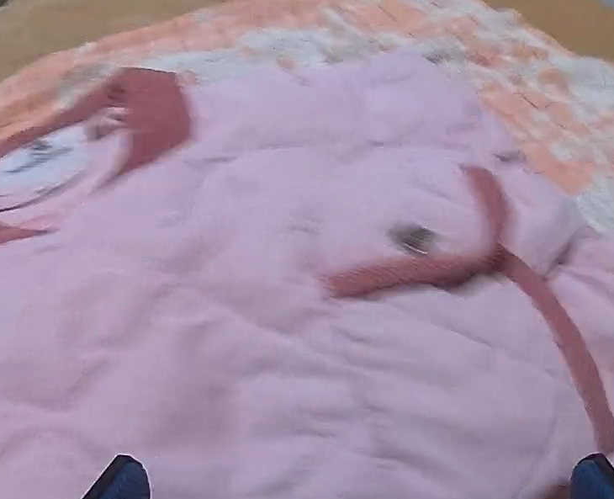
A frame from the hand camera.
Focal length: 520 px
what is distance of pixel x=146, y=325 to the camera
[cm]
The estimated depth of pixel x=146, y=325 from the camera is 17.9cm.

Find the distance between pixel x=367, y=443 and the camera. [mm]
Pixel x=367, y=443 is at a depth of 158mm.

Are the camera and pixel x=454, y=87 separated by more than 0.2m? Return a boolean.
true

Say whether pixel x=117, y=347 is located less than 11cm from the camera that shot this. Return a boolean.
false

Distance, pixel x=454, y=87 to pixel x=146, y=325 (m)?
The distance separating pixel x=454, y=87 and pixel x=146, y=325 is roughly 0.239m.

